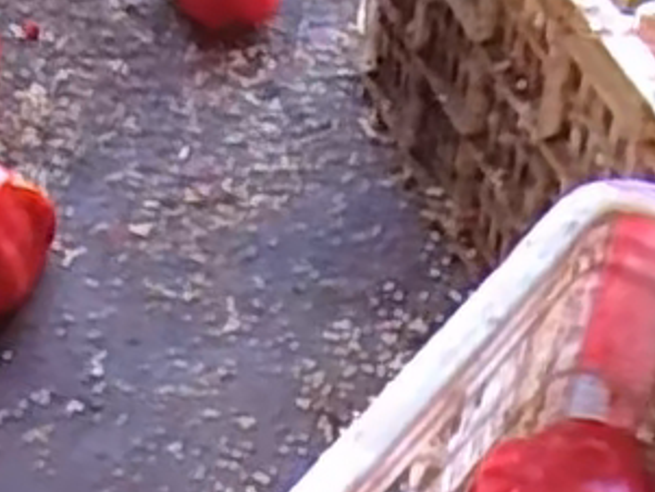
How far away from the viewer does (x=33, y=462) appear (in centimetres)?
81.7

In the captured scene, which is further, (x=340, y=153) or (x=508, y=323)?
(x=340, y=153)

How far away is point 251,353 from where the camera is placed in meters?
0.869

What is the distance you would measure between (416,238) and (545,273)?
378mm

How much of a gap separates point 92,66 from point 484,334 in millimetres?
578

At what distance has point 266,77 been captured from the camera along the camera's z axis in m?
1.034

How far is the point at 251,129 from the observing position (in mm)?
999

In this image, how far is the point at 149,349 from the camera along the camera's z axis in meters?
0.873

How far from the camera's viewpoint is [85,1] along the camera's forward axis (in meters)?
1.095

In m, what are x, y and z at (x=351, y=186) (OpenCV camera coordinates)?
(0.016, -0.040, 0.953)

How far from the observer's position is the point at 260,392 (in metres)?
0.856

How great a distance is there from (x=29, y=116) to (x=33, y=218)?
0.147 m

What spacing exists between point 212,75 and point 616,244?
507mm

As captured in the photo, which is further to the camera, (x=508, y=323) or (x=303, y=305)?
(x=303, y=305)

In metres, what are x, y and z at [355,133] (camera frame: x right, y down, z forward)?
(0.019, -0.078, 0.989)

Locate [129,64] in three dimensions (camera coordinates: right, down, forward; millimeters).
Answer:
(-147, -135, 1045)

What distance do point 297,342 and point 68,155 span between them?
22.6cm

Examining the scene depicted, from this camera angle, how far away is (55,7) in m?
1.081

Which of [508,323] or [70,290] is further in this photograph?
[70,290]

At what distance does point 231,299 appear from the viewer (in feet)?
2.921

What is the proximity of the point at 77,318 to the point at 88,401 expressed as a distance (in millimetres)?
65
